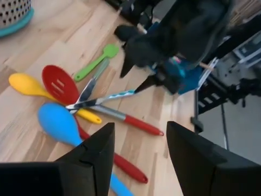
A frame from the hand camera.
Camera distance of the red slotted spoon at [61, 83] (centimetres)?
approximately 36.6 cm

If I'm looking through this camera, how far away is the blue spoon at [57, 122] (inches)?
approximately 12.7 in

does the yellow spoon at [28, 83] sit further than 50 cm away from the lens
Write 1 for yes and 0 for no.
0

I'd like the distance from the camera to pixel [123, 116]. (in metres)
approximately 0.425 m

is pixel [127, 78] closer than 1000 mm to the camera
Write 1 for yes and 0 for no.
1

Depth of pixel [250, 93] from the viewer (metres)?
approximately 0.809 m

